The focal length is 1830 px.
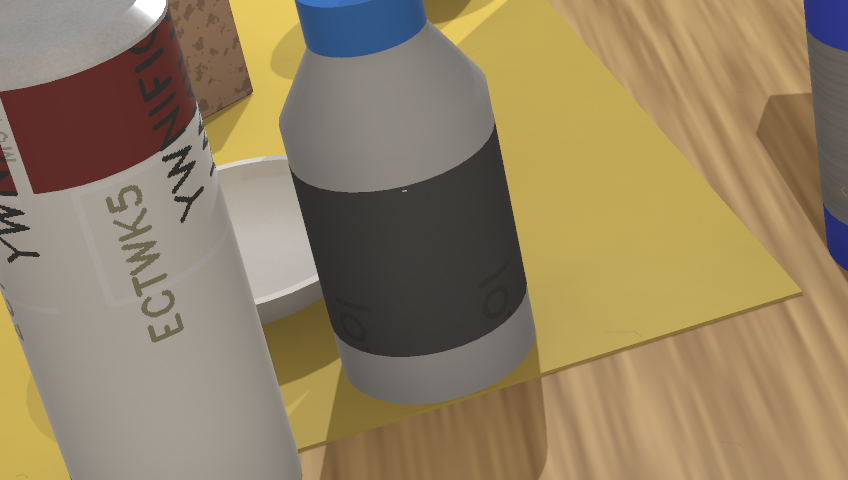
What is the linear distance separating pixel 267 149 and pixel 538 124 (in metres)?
0.091

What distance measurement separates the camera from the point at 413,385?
0.464 m

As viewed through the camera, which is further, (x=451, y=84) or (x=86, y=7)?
(x=451, y=84)

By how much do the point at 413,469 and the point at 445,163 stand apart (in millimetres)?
75

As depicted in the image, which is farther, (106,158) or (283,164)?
(283,164)

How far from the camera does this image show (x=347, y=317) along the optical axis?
0.462 meters

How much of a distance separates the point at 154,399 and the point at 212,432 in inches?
0.67

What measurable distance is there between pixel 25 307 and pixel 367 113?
9.2 cm

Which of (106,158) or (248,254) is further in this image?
(248,254)

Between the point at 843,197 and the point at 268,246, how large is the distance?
171 mm

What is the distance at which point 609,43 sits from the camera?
0.627m

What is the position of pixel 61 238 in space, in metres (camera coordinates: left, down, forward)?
(0.075, 0.000, 0.378)

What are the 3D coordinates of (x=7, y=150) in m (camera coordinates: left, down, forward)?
(0.084, -0.018, 0.368)

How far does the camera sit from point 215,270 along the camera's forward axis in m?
0.398

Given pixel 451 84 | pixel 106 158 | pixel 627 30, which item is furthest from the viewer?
pixel 627 30

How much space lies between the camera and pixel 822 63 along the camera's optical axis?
454 millimetres

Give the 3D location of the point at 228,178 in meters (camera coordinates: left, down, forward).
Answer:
(0.060, -0.019, 0.558)

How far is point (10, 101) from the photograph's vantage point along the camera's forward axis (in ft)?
1.186

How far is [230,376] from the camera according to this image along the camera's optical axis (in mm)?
408

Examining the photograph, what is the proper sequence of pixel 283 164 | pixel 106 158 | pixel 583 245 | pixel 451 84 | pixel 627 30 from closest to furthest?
pixel 106 158 → pixel 451 84 → pixel 583 245 → pixel 283 164 → pixel 627 30

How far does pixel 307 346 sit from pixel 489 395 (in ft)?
0.198

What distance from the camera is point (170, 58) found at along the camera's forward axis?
379mm

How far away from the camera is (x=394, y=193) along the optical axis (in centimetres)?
43.5
